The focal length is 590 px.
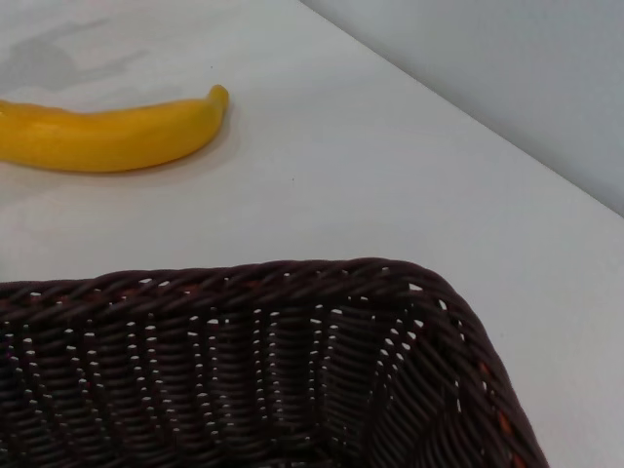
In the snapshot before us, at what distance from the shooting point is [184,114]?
0.417 meters

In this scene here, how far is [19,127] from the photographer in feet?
1.288

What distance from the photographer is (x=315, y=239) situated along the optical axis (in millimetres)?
378

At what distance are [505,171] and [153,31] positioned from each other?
0.340 metres

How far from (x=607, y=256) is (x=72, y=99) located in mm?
408

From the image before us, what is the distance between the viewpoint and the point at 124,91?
1.578 ft

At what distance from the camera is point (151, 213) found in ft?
1.274

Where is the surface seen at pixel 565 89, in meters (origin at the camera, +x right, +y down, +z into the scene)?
(0.165, -0.098, 0.398)

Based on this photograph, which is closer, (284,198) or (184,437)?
(184,437)

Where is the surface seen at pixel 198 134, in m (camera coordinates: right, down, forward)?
(-0.087, -0.073, 0.427)

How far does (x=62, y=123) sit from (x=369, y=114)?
0.740ft

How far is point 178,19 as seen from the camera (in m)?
0.564

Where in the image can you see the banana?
[106,134]

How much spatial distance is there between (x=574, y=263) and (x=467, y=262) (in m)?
0.069

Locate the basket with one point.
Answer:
[254, 381]

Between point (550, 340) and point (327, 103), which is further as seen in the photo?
point (327, 103)

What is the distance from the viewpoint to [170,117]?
41.1 cm

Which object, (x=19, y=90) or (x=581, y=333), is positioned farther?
(x=19, y=90)

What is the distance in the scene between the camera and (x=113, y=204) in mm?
393
